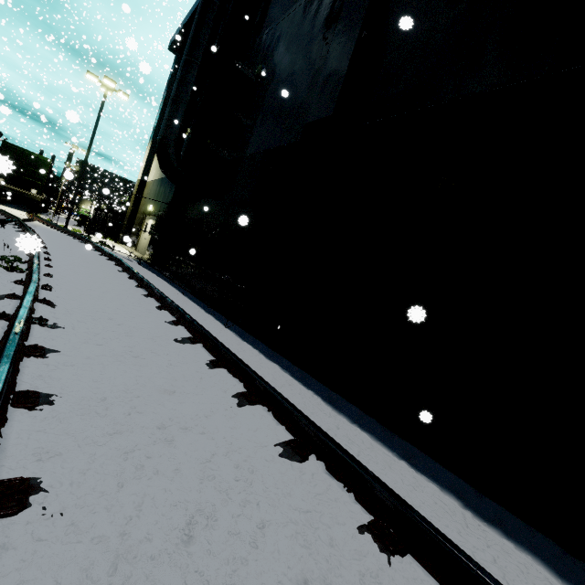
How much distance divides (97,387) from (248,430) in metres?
1.29

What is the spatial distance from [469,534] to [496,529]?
0.53 metres

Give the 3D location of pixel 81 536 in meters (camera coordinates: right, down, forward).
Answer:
(-0.90, 1.04, 1.25)

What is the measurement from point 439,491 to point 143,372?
3.05 meters

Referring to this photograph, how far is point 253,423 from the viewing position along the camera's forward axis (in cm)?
261

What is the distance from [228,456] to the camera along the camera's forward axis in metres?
2.11

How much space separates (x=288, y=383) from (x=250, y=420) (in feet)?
4.92

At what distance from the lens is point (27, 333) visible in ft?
9.38

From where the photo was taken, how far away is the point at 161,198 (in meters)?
17.4

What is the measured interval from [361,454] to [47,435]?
242 cm

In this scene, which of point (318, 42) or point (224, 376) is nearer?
point (224, 376)

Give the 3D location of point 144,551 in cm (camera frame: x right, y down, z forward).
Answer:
(-65, 114, 129)

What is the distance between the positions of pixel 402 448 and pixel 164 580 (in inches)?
116

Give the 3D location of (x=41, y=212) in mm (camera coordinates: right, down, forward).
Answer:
(-23322, -7434, 27188)

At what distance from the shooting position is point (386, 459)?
2914mm

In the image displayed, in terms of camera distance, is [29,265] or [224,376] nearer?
[224,376]

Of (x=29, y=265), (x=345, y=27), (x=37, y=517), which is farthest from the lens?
(x=345, y=27)

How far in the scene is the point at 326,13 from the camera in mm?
8203

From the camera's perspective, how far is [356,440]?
302 centimetres

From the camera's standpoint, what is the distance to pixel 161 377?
294 cm

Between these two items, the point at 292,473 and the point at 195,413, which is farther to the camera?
the point at 195,413

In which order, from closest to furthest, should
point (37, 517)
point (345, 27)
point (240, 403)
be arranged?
1. point (37, 517)
2. point (240, 403)
3. point (345, 27)

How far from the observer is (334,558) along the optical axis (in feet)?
5.07
